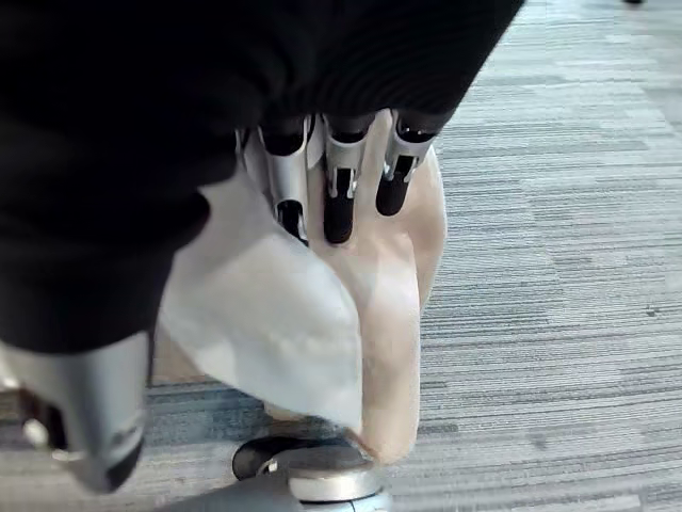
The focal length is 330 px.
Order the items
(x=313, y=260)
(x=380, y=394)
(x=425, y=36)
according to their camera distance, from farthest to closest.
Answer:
(x=380, y=394) > (x=313, y=260) > (x=425, y=36)

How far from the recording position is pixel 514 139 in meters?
0.769

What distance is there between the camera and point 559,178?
2.356 feet

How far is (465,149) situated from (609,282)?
1.274ft

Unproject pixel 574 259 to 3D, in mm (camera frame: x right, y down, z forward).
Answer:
(459, -29, 638)

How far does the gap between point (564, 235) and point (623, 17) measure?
83.6 centimetres

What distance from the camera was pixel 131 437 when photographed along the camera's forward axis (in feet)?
0.269

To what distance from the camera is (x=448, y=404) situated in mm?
531

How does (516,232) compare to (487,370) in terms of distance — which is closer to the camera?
(487,370)

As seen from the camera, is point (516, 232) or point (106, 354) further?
point (516, 232)

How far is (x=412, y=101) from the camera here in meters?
0.080

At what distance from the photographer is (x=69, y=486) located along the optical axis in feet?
1.609

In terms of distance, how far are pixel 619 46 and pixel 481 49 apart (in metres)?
1.263

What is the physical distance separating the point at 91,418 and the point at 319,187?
0.418 feet

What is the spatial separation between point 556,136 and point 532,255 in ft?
1.106

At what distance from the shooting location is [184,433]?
1.646 ft

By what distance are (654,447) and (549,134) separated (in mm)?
644

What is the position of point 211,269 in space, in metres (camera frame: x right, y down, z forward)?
(-0.049, -0.002, 0.134)

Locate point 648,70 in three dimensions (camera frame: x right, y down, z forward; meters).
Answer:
(0.826, -0.535, 0.862)

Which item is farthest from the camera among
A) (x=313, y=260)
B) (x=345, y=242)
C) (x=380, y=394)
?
(x=380, y=394)

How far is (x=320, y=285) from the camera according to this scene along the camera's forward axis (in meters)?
0.141

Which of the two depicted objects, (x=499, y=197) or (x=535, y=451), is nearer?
(x=535, y=451)

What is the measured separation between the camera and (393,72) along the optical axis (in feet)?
0.230
